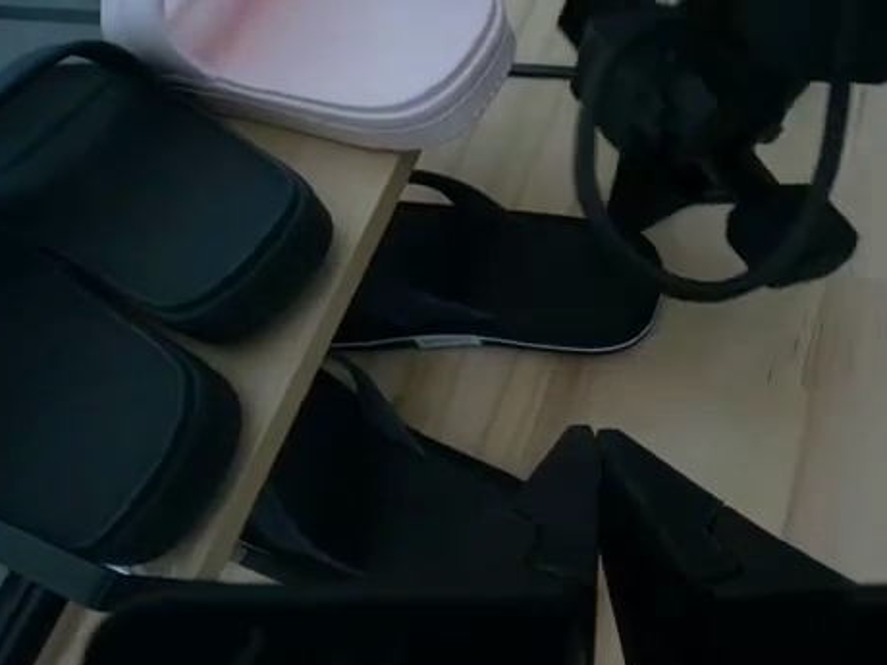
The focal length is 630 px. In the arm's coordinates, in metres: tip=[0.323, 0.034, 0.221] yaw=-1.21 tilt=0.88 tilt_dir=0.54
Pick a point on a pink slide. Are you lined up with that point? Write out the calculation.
Pink slide: at (375, 74)
Going straight down, the gripper lands at: (654, 617)
Gap right in the picture: about -0.089 m
Gap up in the picture: about 0.189 m
Picture right, in the arm's axes = (cos(yaw), sin(yaw)) = (cos(-1.21), sin(-1.21)) = (0.353, -0.936)
Picture up, in the arm's axes = (-sin(yaw), cos(yaw)) = (0.936, 0.353)
Move = gap right * picture right + gap up * picture up = -0.089 * (0.353, -0.936) + 0.189 * (0.936, 0.353) = (0.145, 0.150) m
Target = tip + move = (0.323, 0.034) + (0.145, 0.150) = (0.468, 0.184) m
Distance to move = sqrt(0.145^2 + 0.150^2) = 0.209 m
Lined up (within 0.02 m)? 0.209 >= 0.02, so no
